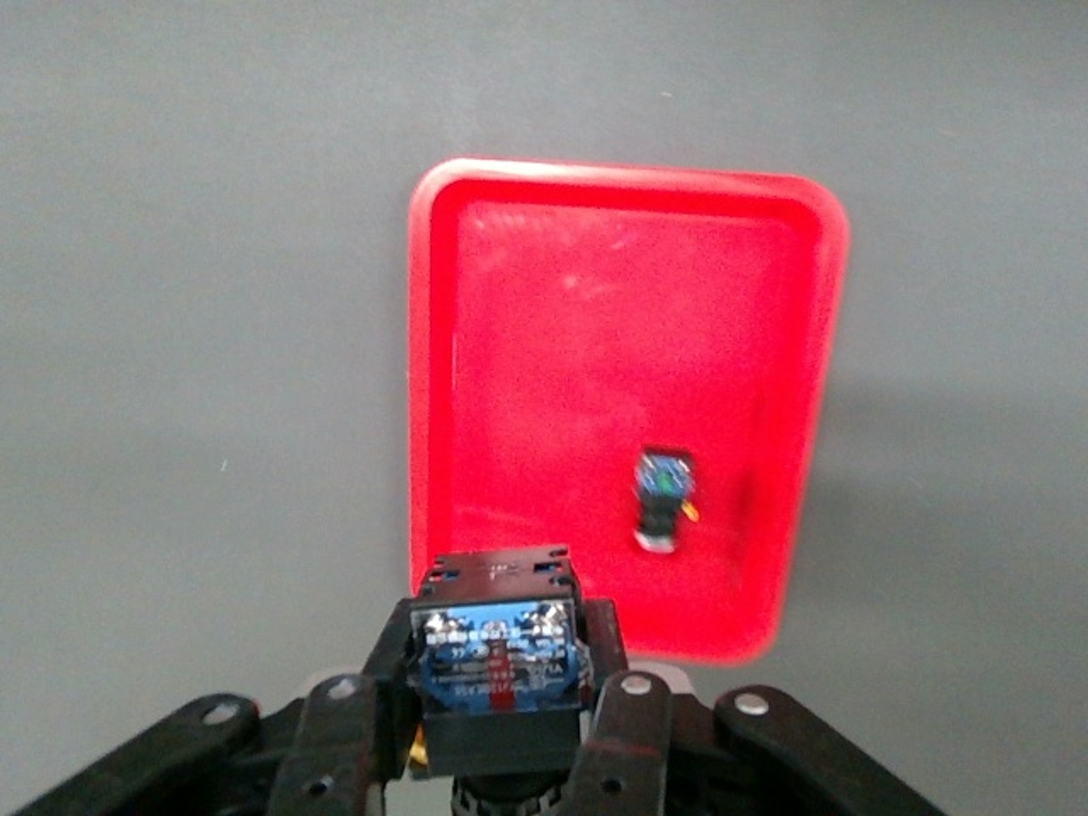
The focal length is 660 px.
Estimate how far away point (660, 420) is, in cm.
45.7
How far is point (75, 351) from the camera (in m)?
0.496
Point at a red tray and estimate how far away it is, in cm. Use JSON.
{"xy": [606, 313], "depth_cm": 44.0}
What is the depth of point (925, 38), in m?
0.374
